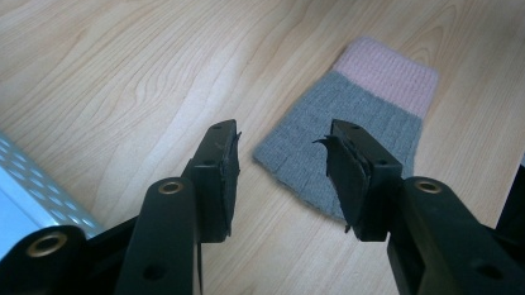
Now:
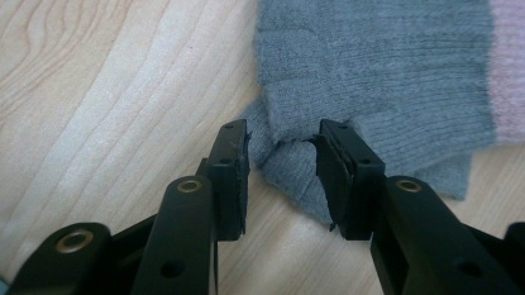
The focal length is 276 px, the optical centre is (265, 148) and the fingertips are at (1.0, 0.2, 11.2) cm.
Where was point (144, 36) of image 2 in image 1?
[203, 94]
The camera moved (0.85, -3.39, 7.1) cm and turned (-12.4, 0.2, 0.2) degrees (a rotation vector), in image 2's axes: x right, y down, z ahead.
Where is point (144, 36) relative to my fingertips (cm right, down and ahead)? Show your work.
Same point in image 1: (203, 94)
Lens distortion: small
Corrected for the turn = (203, 94) rotated by (12.4, -0.2, -0.2) degrees = (197, 28)
Parallax in x = 197 - 144 = 53 px
Pixels from centre = 197 - 265 = -68 px
Depth = (focal length * move right - pixels from centre * move ahead) / parallax = (276 * 0.85 - (-68) * 7.1) / 53 = (234.6 - (-482.8)) / 53 = 717.4 / 53 = 13.5 cm
Right of the camera = (x - centre x) * depth / focal length = (144 - 265) * 13.5 / 276 = -5.9 cm
Down from the camera = (y - centre y) * depth / focal length = (36 - 148) * 13.5 / 276 = -5.5 cm
Offset = (right, down, depth) - fingertips = (-5.9, -5.5, 13.5) - (1.0, 0.2, 11.2) = (-6.9, -5.7, 2.3) cm
If I closed now, would that point be between the fingertips? no
